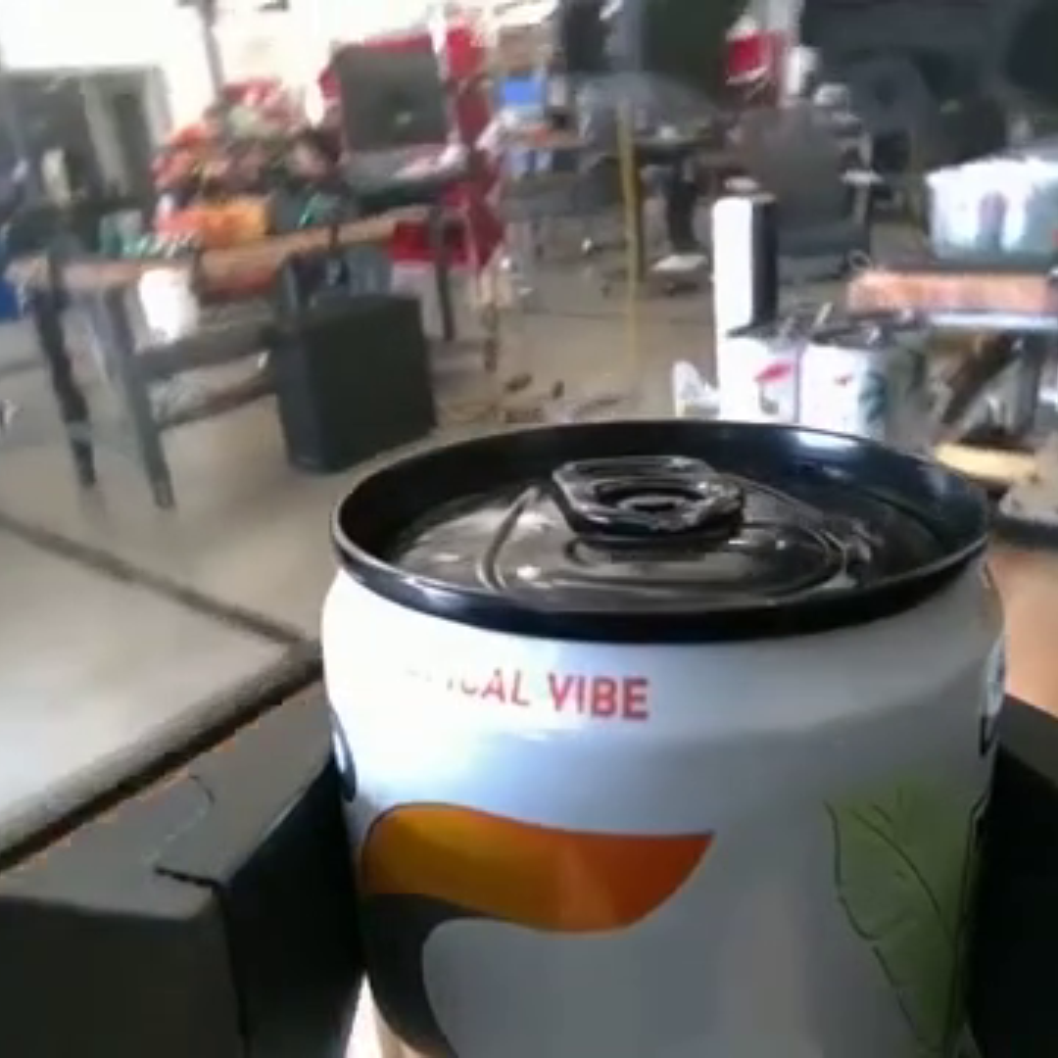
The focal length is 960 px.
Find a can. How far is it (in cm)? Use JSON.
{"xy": [665, 612], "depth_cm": 6.3}
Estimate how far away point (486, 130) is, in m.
4.572
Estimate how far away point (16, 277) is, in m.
3.929
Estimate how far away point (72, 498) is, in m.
3.761
